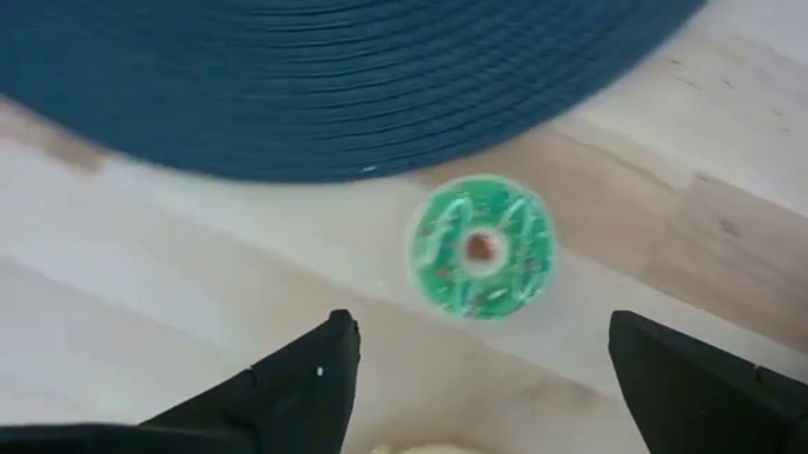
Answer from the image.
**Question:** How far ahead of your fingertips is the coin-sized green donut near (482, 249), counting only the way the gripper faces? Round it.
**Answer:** 3 centimetres.

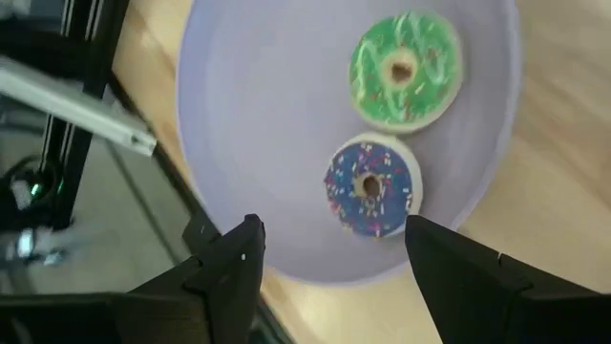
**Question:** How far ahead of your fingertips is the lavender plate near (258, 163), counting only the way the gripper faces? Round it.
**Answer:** 9 centimetres.

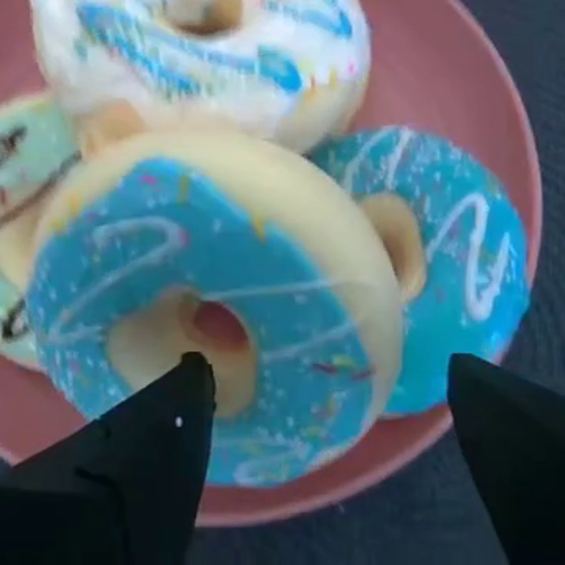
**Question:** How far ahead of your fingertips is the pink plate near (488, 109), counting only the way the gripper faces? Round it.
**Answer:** 8 centimetres.

